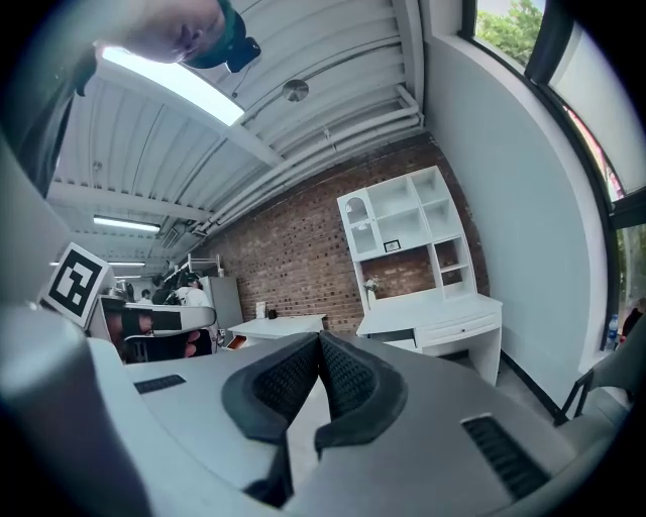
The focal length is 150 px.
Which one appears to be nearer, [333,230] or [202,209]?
[333,230]

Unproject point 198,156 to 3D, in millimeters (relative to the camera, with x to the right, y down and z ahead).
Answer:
(-1501, -1203, 1361)

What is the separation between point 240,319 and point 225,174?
2.250 m

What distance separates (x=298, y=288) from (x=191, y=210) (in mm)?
2434

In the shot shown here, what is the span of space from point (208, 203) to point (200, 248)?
1.418 meters

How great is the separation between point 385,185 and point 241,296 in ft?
8.503

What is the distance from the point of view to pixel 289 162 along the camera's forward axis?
152.1 centimetres

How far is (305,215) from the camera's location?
190.8cm

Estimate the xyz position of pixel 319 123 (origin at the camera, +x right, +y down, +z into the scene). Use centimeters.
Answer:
(-2.4, -151.3, 144.5)

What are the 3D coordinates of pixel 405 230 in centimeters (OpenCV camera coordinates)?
(80.9, -23.1, 135.8)

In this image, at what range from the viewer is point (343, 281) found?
5.474ft

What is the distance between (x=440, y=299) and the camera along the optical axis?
1.075 metres

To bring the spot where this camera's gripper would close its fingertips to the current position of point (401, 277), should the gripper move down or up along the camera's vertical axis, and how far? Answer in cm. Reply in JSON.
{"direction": "down", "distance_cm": 17.3}

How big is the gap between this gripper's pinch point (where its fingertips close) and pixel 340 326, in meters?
1.743

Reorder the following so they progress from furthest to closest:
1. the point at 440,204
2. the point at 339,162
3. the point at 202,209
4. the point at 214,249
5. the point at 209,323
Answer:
the point at 214,249 > the point at 202,209 > the point at 339,162 > the point at 440,204 > the point at 209,323

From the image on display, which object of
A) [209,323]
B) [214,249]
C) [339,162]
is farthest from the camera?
[214,249]

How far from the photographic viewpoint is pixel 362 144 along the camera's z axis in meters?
1.457

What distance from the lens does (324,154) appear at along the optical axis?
152.0 cm

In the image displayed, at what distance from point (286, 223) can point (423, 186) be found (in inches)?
66.69

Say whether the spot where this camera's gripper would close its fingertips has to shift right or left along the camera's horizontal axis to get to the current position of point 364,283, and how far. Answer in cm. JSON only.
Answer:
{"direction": "right", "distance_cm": 42.7}

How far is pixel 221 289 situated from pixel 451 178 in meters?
3.276

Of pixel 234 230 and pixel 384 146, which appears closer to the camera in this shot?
pixel 384 146

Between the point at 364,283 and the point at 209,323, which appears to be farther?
the point at 364,283

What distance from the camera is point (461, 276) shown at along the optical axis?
1099 mm

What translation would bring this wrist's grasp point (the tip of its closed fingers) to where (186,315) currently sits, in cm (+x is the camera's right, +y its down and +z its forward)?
(-14.2, 1.4, 2.2)

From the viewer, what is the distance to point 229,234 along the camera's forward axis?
257.8 cm

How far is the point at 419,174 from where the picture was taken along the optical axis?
3.676 feet
